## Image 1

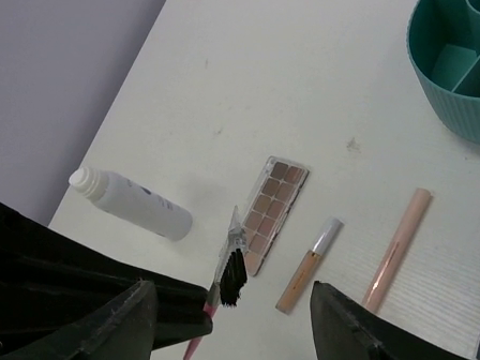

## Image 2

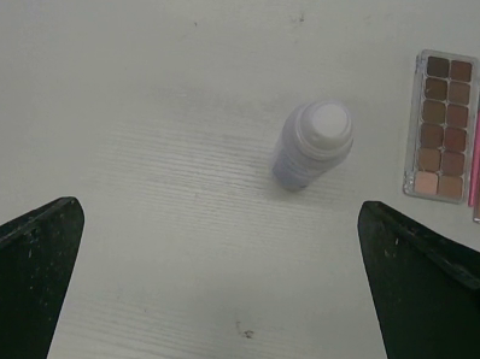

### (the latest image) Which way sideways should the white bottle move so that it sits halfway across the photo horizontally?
left

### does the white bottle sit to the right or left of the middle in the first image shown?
left

